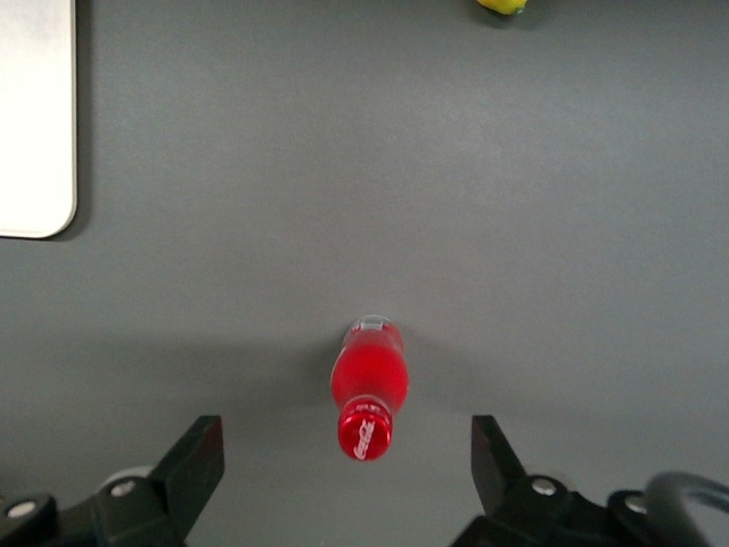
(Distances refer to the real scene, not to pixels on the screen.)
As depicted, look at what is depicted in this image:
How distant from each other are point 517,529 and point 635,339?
0.384 m

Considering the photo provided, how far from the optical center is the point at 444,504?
1.345 feet

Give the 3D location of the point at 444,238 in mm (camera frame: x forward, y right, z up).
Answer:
(388, 66, 31)

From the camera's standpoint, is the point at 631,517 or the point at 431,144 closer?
the point at 631,517

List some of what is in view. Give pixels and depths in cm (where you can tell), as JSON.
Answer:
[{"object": "lemon", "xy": [507, 6]}, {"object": "coke bottle", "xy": [369, 388], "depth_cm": 26.1}, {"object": "tray", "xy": [33, 137], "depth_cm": 37.9}]

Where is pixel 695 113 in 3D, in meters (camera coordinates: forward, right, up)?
(0.379, 0.284, 0.140)

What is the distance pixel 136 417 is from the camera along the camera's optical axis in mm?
403

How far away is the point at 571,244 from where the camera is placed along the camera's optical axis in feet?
1.275

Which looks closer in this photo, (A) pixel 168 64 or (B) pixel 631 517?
(B) pixel 631 517

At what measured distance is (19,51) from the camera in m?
0.373

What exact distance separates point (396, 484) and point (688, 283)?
0.323 metres

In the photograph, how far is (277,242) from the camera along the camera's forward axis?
0.389 m

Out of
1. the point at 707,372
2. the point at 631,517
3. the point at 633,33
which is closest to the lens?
the point at 631,517

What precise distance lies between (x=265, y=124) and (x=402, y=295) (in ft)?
0.627

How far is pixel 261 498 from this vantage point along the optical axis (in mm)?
409

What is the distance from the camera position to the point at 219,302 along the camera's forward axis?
0.393 metres

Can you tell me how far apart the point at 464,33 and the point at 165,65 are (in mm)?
258

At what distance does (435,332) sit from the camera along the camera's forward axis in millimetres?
396
